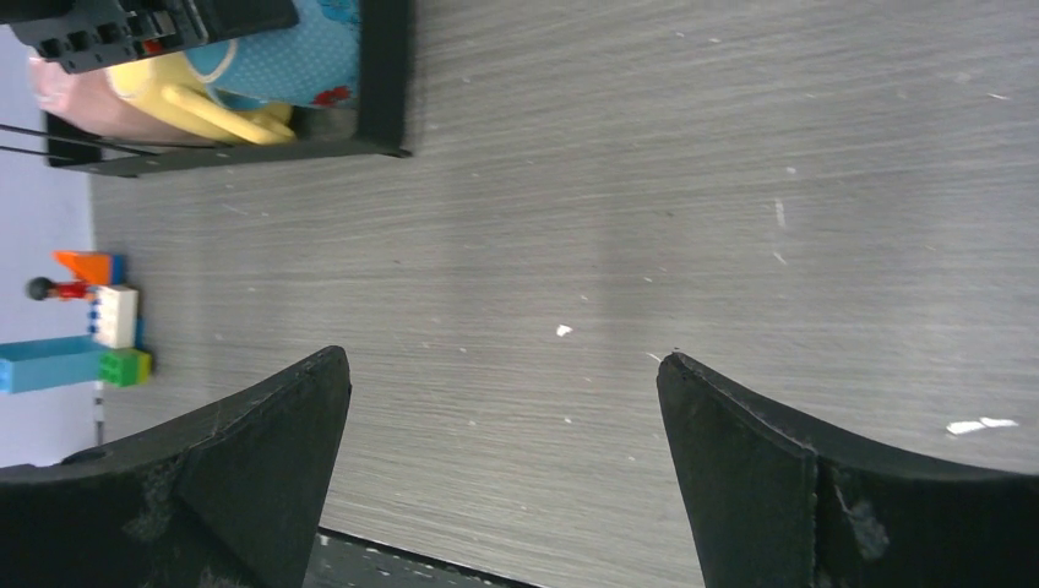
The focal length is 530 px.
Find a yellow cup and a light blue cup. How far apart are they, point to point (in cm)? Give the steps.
Yellow cup: at (153, 82), depth: about 35.0 cm
Light blue cup: at (293, 66), depth: about 31.7 cm
Difference across the image: about 10.8 cm
Depth difference = 35.0 - 31.7 = 3.3 cm
Distance = sqrt(difference across the image^2 + depth difference^2) = sqrt(10.8^2 + 3.3^2) = 11.3 cm
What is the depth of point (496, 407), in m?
0.395
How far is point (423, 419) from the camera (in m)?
0.425
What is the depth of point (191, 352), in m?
0.547
